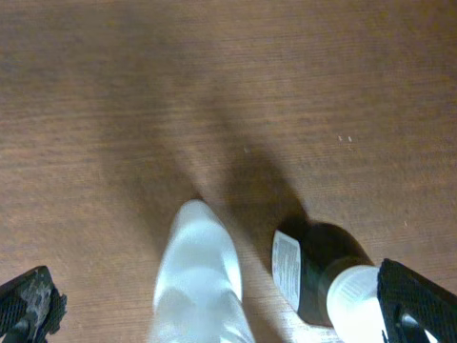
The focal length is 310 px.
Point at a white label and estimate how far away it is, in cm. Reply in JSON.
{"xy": [287, 248], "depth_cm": 17.9}
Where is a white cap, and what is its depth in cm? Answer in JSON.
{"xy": [352, 303], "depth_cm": 11.4}
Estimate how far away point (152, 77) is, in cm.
20.6
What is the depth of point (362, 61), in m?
0.214
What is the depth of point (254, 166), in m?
0.210
